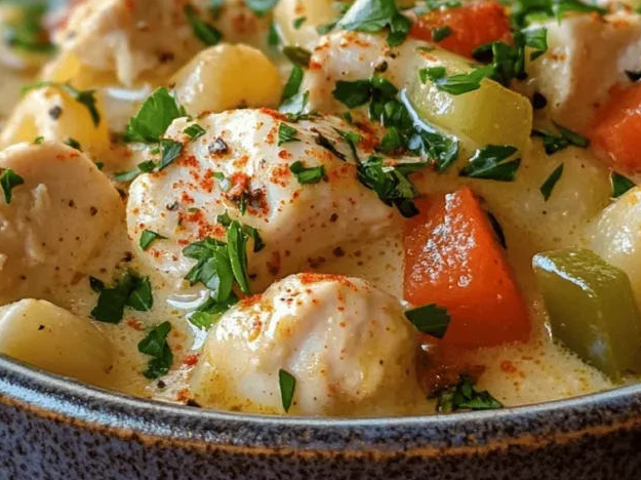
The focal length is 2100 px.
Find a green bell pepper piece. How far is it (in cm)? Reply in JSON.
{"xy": [593, 311], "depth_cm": 30.2}
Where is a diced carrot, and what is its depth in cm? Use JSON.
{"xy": [463, 272], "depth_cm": 30.7}
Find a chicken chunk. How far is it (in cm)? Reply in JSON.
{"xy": [257, 194], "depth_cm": 31.9}
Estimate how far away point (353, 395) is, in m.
0.29
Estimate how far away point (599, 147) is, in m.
0.33
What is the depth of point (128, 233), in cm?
32.7
